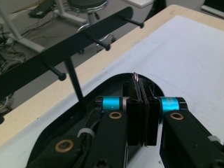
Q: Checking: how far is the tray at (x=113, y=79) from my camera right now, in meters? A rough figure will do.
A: It's 0.37 m away.
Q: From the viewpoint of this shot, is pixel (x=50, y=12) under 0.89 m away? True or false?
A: False.
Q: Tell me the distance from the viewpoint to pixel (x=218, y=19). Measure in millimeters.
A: Close to 573 mm.
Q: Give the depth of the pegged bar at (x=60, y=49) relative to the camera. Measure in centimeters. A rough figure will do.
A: Estimated at 19 cm.
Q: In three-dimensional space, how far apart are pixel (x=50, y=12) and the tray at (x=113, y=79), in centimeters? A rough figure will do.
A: Close to 209 cm.
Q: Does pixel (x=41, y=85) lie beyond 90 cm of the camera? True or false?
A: True.
